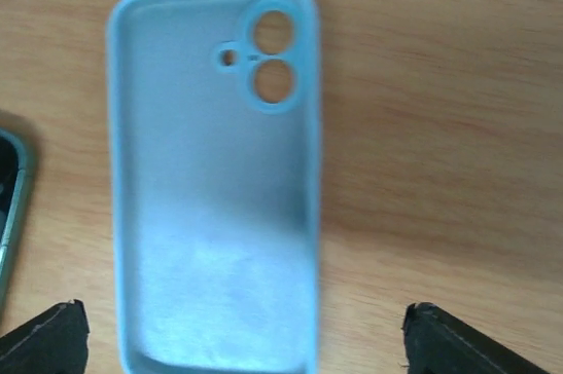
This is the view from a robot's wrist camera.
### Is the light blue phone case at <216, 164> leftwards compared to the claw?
yep

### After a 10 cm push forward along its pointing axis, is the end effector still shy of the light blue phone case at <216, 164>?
nope

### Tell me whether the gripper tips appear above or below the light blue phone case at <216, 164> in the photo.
below

